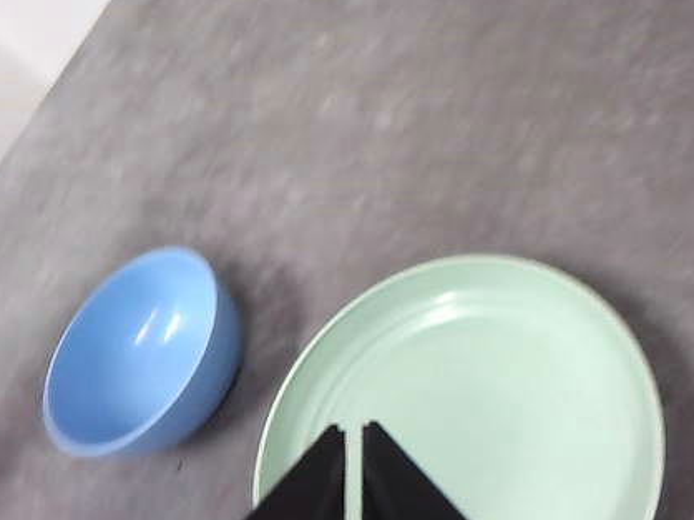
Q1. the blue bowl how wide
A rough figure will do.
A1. 13cm

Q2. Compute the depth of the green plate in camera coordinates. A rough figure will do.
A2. 37cm

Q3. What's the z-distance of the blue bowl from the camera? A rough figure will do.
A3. 51cm

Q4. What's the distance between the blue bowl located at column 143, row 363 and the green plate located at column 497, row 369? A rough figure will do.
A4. 25cm

